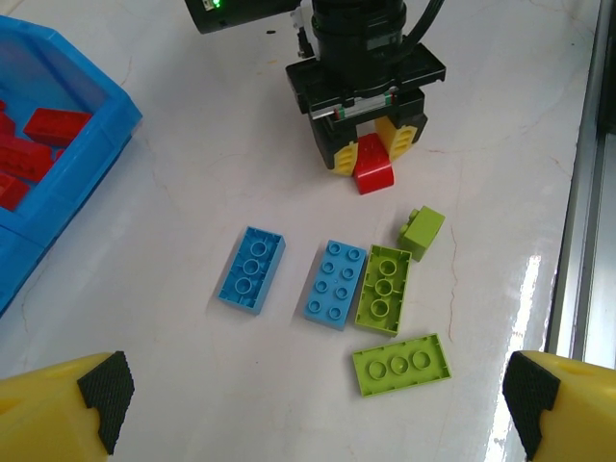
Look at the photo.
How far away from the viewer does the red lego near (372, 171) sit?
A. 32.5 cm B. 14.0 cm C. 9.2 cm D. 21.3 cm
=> A
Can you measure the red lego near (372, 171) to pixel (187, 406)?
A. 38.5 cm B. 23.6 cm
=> B
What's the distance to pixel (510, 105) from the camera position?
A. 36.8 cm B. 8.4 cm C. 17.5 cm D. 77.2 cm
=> A
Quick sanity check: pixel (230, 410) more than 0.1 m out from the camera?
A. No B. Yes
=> B
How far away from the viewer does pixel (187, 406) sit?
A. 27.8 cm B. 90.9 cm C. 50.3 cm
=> A
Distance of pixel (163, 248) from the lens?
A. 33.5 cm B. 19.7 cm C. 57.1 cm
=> A
